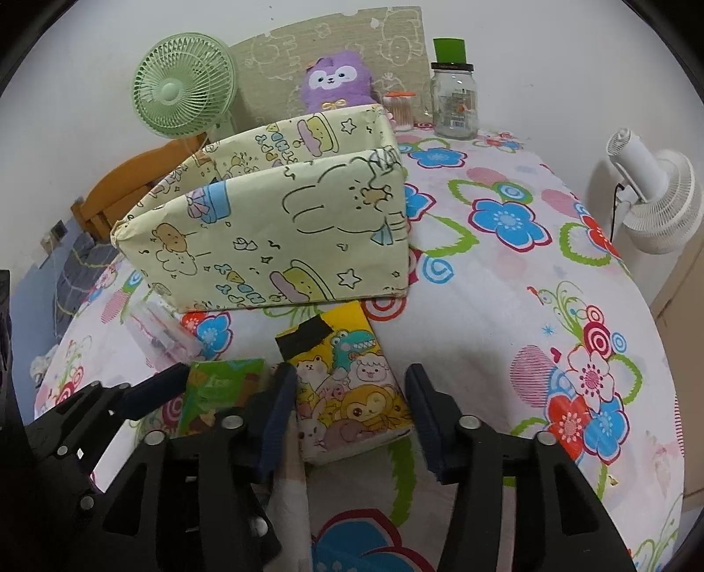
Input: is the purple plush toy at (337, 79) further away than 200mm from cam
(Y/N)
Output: Y
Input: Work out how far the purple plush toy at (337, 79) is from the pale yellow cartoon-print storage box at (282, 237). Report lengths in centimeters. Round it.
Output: It's about 43cm.
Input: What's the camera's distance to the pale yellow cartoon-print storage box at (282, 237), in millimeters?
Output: I'd estimate 136mm.
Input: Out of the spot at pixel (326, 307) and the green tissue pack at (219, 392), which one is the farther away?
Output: The spot at pixel (326, 307) is the farther one.
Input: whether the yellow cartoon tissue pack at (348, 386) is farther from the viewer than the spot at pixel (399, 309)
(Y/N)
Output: N
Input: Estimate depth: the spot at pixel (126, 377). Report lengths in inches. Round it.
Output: Approximately 7in.
